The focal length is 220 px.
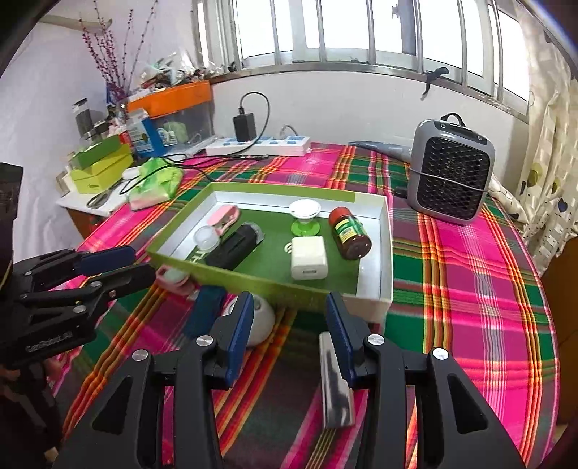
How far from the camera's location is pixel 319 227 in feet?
0.842

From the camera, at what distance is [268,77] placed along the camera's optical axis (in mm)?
546

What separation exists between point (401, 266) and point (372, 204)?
86 millimetres

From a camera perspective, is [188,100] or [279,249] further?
[188,100]

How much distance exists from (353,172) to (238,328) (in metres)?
0.362

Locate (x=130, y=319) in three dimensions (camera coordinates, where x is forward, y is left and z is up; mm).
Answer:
(181, 166, -82)

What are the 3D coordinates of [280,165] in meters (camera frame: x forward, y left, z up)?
(0.417, 0.014, 0.151)

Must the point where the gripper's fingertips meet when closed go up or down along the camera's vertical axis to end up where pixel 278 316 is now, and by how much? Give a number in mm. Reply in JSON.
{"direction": "down", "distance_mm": 27}

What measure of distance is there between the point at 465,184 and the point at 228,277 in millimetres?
294

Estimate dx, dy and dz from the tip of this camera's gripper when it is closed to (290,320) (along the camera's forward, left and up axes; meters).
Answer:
(0.050, -0.002, -0.030)

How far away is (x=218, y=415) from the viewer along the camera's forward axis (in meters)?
0.120

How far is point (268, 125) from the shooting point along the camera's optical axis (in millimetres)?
656

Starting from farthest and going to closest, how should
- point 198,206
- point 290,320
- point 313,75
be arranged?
point 313,75 > point 198,206 > point 290,320

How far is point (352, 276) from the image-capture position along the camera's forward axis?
20.7 centimetres

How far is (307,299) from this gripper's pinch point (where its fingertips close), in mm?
44

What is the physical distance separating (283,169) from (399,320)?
331mm

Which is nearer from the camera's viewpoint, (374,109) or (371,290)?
(371,290)

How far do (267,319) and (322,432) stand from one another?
0.323ft

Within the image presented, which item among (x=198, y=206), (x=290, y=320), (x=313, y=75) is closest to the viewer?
(x=290, y=320)

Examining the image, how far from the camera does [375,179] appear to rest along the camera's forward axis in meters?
0.358

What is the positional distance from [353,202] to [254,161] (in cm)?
27.8

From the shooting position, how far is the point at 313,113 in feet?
1.924

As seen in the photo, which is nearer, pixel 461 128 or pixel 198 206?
pixel 461 128

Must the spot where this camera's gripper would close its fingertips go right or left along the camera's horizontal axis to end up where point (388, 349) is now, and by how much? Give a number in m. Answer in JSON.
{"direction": "right", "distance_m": 0.037}

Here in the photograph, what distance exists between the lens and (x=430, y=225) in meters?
0.249

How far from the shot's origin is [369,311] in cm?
15.9

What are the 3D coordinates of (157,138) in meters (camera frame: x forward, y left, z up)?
(0.578, 0.425, 0.339)
